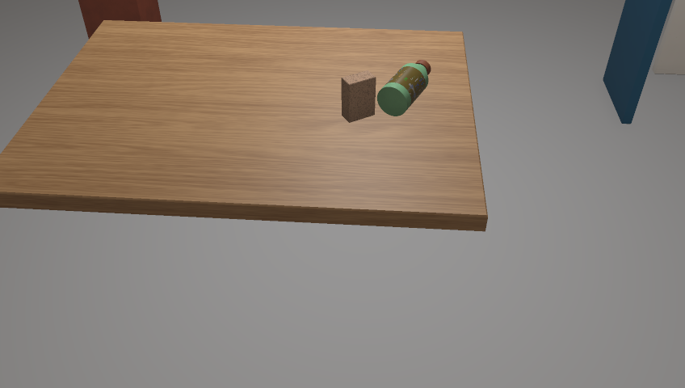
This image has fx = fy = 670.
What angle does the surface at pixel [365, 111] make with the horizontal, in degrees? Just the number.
90
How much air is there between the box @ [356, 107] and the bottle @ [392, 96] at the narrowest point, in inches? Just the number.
0.3
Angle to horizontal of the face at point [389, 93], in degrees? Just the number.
90
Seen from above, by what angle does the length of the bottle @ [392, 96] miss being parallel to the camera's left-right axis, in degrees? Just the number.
61
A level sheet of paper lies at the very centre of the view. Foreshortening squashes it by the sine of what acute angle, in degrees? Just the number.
40
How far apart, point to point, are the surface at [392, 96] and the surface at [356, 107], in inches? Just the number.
2.3
